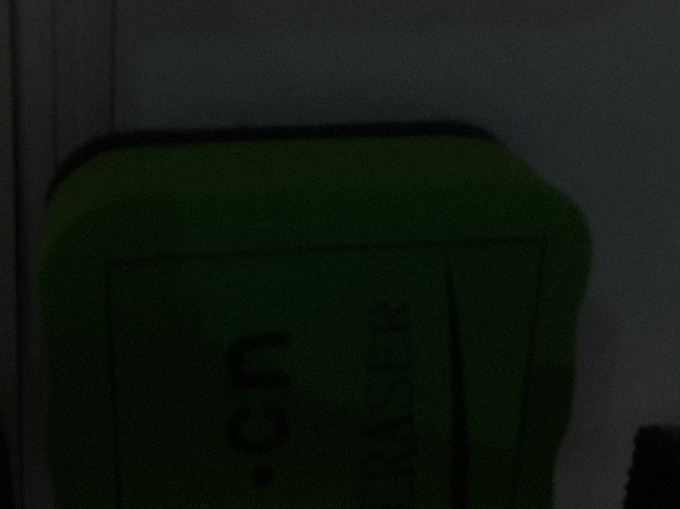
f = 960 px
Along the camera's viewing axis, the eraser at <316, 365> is 95 millimetres out.
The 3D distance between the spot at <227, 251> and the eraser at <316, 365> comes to 15 millimetres.
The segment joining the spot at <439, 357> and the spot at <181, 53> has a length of 42 millimetres.
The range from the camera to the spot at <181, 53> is 102 millimetres.
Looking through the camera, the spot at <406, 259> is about 92 millimetres away.
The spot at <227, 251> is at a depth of 88 millimetres.
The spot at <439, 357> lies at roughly 98 millimetres from the camera.
